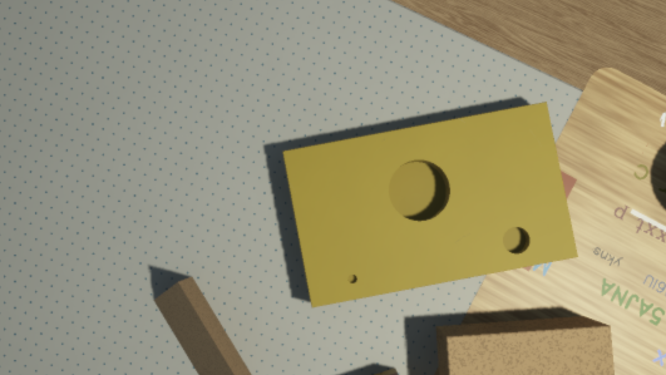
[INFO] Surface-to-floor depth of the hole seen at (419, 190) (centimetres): 2.1
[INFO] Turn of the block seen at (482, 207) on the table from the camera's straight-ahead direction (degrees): 79
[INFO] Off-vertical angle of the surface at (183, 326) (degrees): 33
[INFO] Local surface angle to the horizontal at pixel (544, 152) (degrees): 0
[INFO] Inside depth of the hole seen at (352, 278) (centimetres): 0.5
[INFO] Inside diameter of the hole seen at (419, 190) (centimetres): 4.9
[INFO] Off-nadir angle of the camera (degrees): 3
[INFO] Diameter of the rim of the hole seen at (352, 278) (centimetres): 0.7
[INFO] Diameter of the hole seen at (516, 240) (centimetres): 2.2
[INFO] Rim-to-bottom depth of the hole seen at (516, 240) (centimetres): 1.2
